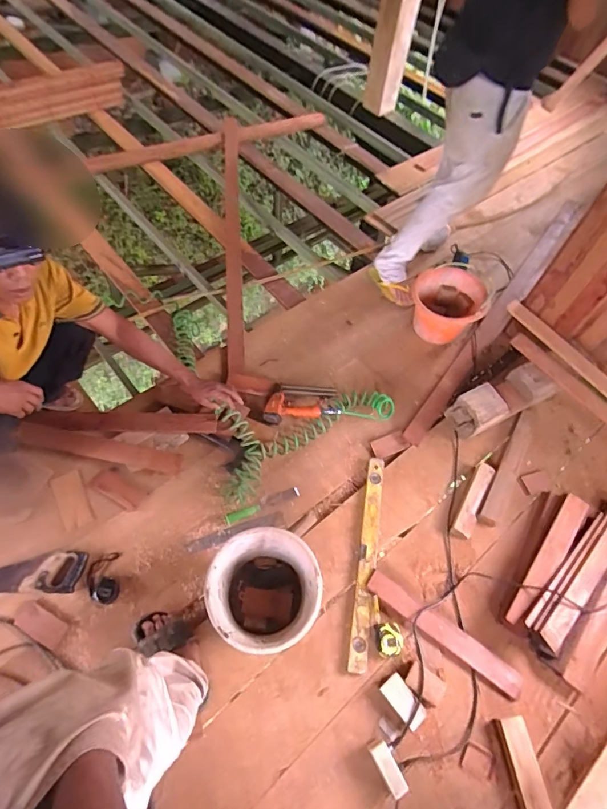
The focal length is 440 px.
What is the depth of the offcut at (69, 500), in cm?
130.9
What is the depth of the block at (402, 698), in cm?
113.1
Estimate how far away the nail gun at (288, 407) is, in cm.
156.3
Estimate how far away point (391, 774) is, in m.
1.018
